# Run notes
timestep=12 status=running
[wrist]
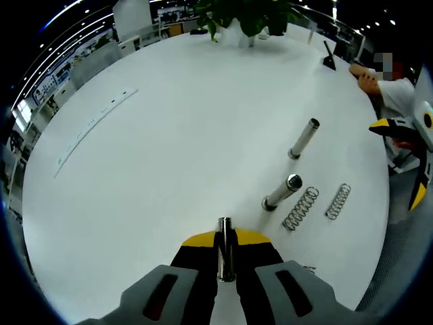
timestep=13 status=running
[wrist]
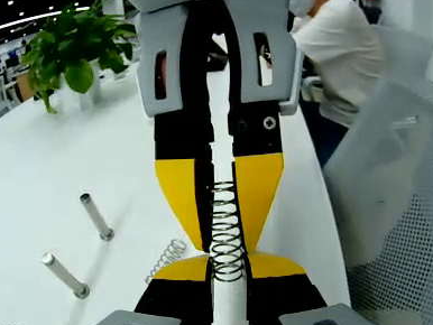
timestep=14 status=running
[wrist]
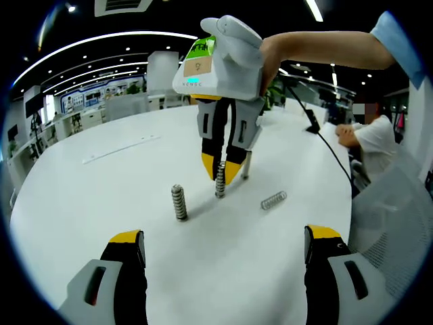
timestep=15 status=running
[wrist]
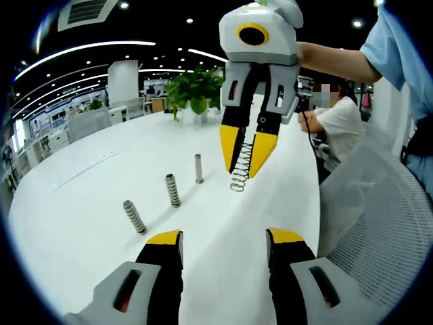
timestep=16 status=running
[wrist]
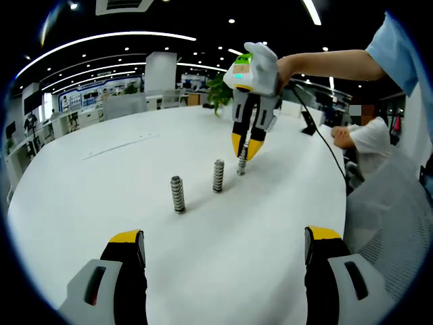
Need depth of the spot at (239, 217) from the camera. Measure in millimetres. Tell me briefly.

The camera is 201 millimeters from the spot at (239, 217).

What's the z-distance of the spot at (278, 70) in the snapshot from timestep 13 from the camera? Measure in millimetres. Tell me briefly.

96 millimeters or so.

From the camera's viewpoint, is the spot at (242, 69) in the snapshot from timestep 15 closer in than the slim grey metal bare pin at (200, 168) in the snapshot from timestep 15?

yes

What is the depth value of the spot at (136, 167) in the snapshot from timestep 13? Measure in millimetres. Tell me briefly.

345 millimeters from the camera.

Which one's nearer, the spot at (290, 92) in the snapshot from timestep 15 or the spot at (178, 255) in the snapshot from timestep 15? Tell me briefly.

The spot at (178, 255) in the snapshot from timestep 15, by the look of it.

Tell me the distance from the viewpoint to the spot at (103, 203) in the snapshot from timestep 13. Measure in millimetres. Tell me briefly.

The spot at (103, 203) in the snapshot from timestep 13 sits about 283 millimeters away.

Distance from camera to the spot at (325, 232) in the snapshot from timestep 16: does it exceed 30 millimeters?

yes

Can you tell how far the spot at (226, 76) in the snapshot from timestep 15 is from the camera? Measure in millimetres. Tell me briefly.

The depth is 146 millimeters.

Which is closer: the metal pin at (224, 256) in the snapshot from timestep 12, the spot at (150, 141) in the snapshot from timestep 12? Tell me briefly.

The metal pin at (224, 256) in the snapshot from timestep 12 is closer.

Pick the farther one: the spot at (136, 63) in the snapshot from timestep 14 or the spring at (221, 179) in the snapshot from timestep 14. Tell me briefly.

Farther: the spot at (136, 63) in the snapshot from timestep 14

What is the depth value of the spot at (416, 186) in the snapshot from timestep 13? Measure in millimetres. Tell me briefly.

163 millimeters.

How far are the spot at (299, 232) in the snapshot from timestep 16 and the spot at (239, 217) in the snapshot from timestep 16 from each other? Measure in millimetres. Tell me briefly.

It's about 94 millimeters.

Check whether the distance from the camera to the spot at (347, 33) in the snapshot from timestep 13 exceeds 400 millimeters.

yes

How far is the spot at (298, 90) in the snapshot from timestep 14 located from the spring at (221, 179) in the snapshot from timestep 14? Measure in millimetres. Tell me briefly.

roughly 5812 millimeters

